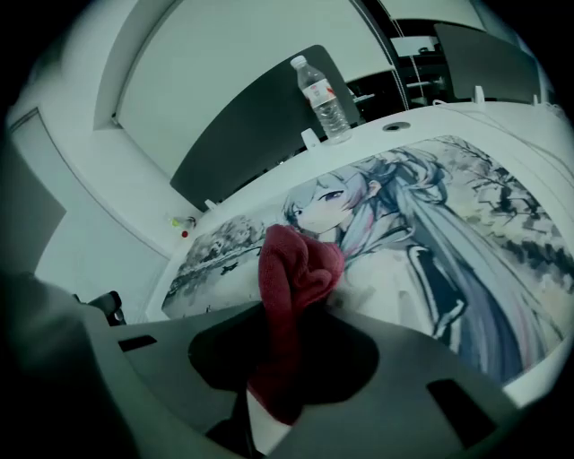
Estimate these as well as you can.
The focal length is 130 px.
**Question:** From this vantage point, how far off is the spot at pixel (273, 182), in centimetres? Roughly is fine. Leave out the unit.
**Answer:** 36

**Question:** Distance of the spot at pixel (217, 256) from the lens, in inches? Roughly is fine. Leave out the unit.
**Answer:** 11

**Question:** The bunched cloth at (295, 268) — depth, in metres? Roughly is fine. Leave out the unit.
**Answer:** 0.09

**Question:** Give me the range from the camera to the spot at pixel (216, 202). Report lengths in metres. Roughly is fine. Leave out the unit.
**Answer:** 0.60

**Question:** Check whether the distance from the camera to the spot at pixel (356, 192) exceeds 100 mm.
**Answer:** yep

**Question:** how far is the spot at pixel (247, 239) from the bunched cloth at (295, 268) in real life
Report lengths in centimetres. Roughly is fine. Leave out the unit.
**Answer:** 17

